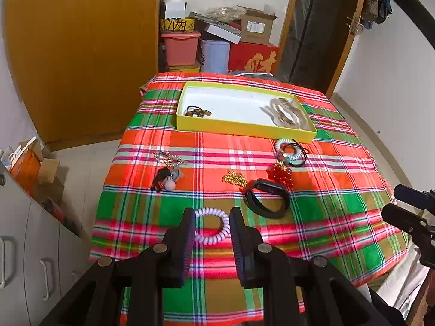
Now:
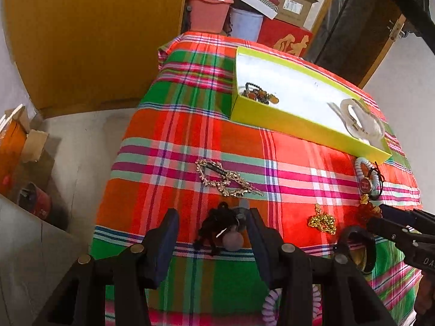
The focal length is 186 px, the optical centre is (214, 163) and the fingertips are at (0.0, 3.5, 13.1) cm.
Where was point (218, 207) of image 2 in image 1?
[162, 169]
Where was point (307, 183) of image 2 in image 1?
[225, 158]
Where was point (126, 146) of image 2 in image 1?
[120, 149]
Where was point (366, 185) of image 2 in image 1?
[281, 156]
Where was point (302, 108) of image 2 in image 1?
[233, 115]
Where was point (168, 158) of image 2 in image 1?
[141, 152]
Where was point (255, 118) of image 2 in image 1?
[192, 126]
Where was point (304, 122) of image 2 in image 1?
[228, 123]
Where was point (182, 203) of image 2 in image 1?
[146, 171]
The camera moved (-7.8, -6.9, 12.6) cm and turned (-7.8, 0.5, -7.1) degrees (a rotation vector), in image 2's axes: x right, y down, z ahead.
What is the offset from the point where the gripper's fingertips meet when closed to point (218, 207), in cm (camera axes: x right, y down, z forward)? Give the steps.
In image 1: (162, 169)
Lens distortion: small
Corrected for the turn = (162, 169) rotated by (7.8, -0.5, 7.1) degrees = (161, 137)
Shift in y = 137 - 207 = -70 px
Pixels from centre = 137 - 163 = -26 px
Depth = (focal length * move down - pixels from centre * move ahead) / shift = (186 * (-6.9) - (-26) * 12.6) / (-70) = (-1283.4 - (-327.6)) / (-70) = -955.8 / (-70) = 13.7 cm
Right of the camera = (x - centre x) * depth / focal length = (218 - 214) * 13.7 / 186 = 0.3 cm
Down from the camera = (y - centre y) * depth / focal length = (207 - 163) * 13.7 / 186 = 3.2 cm
From the fingertips = (right, down, depth) - fingertips = (0.3, 3.2, 13.7) - (0.0, 3.5, 13.1) = (0.3, -0.3, 0.6) cm
Between the fingers? maybe
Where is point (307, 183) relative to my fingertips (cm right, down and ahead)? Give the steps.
In image 1: (225, 158)
Lens distortion: too large to triangulate
Depth ≈ 17.4 cm
Right of the camera ≈ 9.7 cm
Down from the camera ≈ 2.1 cm
From the fingertips = (right, down, depth) - fingertips = (9.7, 2.1, 17.4) - (0.0, 3.5, 13.1) = (9.7, -1.4, 4.3) cm
Between the fingers? no
